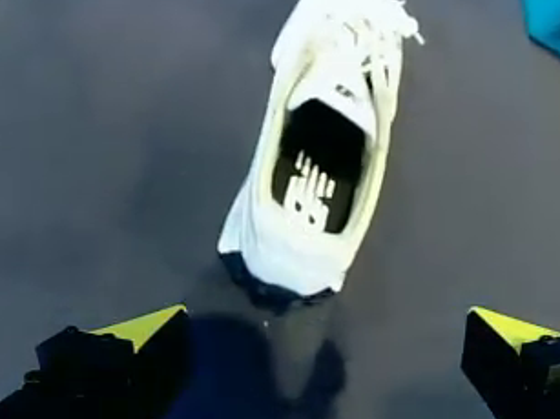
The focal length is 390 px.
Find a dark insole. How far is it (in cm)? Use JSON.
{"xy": [316, 135], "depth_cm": 22.4}
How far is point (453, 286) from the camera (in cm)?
29.8
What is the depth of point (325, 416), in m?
0.244
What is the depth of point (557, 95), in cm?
40.5
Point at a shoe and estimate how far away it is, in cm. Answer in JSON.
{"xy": [309, 245], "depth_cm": 18.7}
